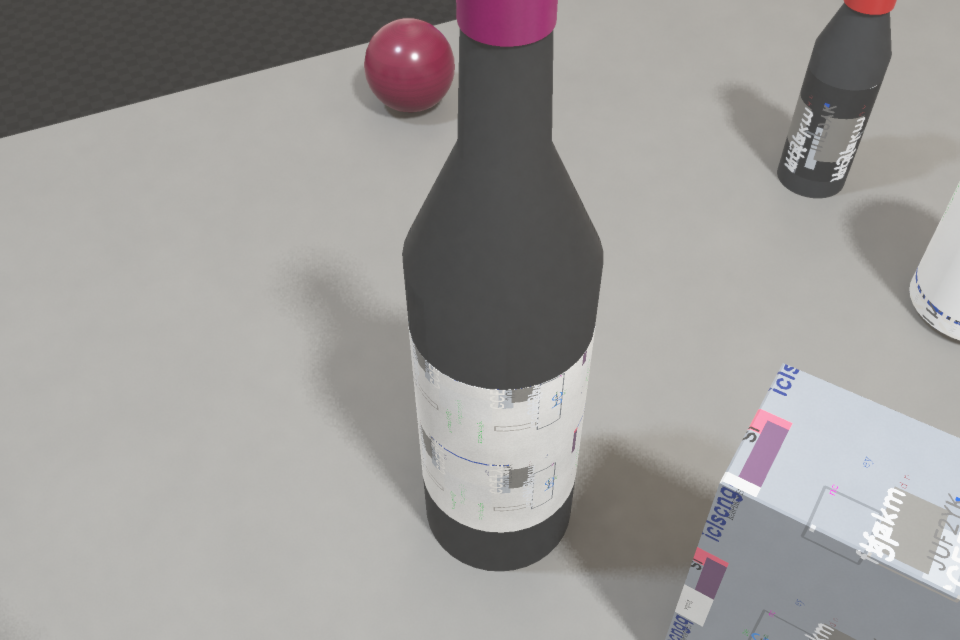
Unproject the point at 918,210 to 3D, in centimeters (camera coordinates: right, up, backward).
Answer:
(30.0, 7.5, -64.5)

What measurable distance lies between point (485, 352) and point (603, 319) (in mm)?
250

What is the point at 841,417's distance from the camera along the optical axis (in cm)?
33.7

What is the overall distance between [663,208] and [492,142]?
1.214 feet

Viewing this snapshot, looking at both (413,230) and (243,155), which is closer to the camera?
(413,230)

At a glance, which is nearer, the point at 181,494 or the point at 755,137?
the point at 181,494

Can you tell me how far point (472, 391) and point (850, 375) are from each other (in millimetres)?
290

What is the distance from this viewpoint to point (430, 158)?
2.247ft

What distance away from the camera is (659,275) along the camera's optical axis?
606 mm

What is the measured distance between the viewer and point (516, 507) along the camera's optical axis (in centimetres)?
42.5

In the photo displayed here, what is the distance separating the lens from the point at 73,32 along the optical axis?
1962 mm

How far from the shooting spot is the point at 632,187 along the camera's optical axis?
2.174ft

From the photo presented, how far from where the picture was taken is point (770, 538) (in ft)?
1.067

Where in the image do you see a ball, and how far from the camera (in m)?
[409,65], 0.671 m

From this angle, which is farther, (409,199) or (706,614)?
(409,199)

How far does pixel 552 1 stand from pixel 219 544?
0.333 metres

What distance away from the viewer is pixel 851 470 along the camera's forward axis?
322 mm

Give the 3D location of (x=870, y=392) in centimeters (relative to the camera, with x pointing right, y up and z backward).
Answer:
(22.5, -4.2, -54.3)
